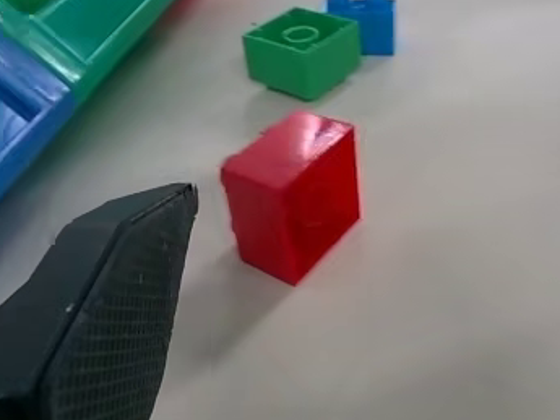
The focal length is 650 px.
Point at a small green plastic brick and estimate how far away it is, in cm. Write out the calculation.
Location: (299, 54)
Edges: (243, 39), (357, 67)
Apparent size = √((357 - 243)² + (67 - 39)²) = 117 px
Real size ≈ 4.6 cm
Distance = focal length · real size / apparent size = 650 · 4.6 / 117 = 25.6 cm
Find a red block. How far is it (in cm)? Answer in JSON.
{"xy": [292, 192], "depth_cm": 15.5}
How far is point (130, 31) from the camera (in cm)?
23.7
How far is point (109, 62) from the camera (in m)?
0.22
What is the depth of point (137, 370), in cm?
7.5
